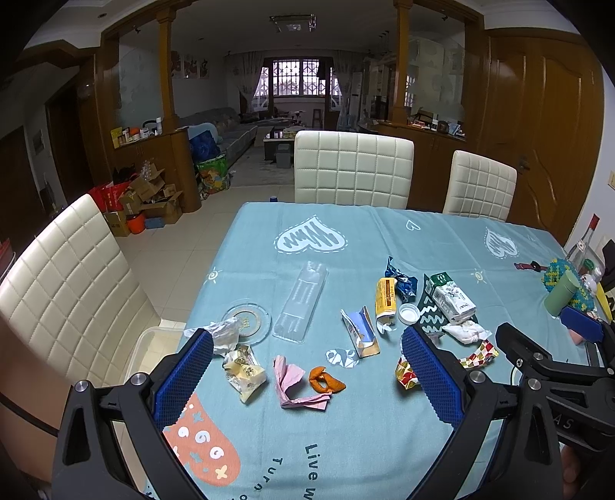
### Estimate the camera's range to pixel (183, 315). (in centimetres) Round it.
128 centimetres

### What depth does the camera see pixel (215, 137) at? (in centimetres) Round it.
243 centimetres

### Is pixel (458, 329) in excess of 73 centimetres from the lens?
no

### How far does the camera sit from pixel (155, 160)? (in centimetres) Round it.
179 centimetres

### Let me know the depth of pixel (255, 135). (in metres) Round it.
4.31 metres

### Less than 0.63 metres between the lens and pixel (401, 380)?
yes

